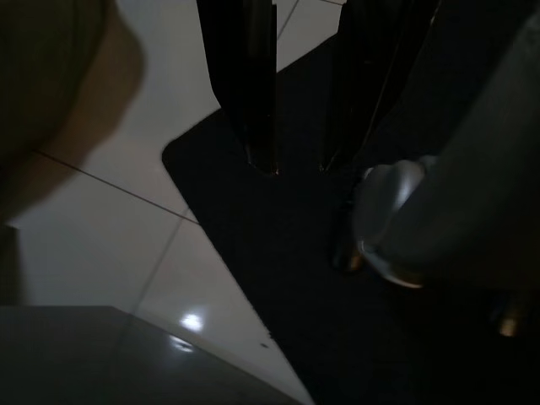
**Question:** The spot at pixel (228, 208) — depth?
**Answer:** I'd estimate 708 mm.

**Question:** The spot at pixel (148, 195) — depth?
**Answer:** I'd estimate 765 mm.

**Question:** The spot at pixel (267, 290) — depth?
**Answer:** I'd estimate 652 mm.

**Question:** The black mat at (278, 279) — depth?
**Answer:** I'd estimate 652 mm.

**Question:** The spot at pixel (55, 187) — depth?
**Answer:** I'd estimate 816 mm.

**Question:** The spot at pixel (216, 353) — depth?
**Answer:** I'd estimate 639 mm.

